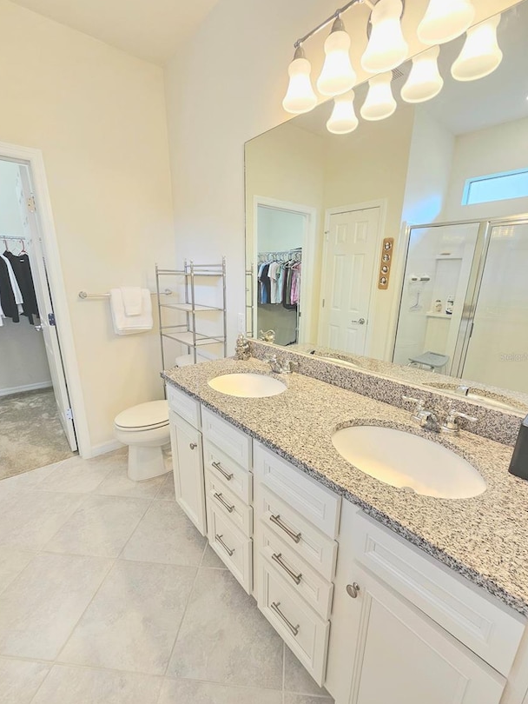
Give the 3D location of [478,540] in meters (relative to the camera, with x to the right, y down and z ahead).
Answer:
(0.41, 0.36, 0.57)

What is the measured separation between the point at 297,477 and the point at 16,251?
3893mm

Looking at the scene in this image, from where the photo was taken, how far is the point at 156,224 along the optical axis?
7.78 feet

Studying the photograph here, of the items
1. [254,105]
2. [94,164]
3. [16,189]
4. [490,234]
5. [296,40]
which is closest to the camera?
[490,234]

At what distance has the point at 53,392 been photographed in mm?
3516

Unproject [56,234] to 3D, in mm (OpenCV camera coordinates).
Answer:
(-1340, -760, 1948)

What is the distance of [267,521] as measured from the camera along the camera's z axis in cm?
103

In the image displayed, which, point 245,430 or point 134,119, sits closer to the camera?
point 245,430

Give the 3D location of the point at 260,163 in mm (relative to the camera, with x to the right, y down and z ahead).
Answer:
(-20, -1006, 1615)

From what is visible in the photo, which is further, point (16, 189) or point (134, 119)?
point (16, 189)

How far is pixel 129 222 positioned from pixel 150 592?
7.55 ft

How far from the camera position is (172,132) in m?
2.22

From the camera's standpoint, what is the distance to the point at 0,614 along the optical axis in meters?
1.24

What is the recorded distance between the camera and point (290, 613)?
3.31ft

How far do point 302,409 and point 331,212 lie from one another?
872mm

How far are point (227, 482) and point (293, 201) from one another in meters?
1.35

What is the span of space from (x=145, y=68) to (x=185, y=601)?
3.19 meters

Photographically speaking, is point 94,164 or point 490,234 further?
point 94,164

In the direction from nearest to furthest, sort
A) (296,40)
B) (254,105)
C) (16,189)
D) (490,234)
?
(490,234) < (296,40) < (254,105) < (16,189)

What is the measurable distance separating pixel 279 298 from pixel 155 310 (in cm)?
129

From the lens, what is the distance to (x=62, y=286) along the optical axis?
6.58ft

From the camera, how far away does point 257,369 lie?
63.0 inches

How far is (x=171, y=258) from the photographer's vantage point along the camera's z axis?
8.20 ft
